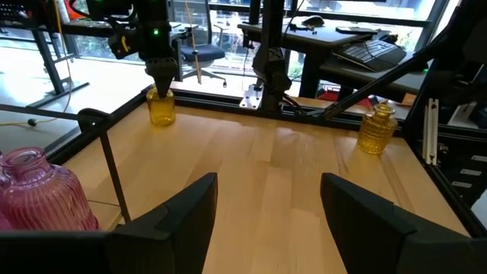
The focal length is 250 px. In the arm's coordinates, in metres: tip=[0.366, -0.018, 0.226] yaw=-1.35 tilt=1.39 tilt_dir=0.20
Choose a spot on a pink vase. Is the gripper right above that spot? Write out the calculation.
Pink vase: at (44, 202)
Spot straight below the gripper: below the image
Error right in the image ≈ -0.191 m
Error up in the image ≈ 0.083 m
Image right, in the arm's axes = (cos(yaw), sin(yaw)) = (cos(-1.35), sin(-1.35)) = (0.219, -0.976)
Image up, in the arm's axes = (-sin(yaw), cos(yaw)) = (0.976, 0.219)
Move = error right × image right + error up × image up = -0.191 × (0.219, -0.976) + 0.083 × (0.976, 0.219) = (0.039, 0.205) m
New position = tip + move = (0.366, -0.018) + (0.039, 0.205) = (0.405, 0.187) m
Distance to move = √(0.039² + 0.205²) = 0.209 m
Lined up (within 0.02 m)? 0.209 ≥ 0.02, so no
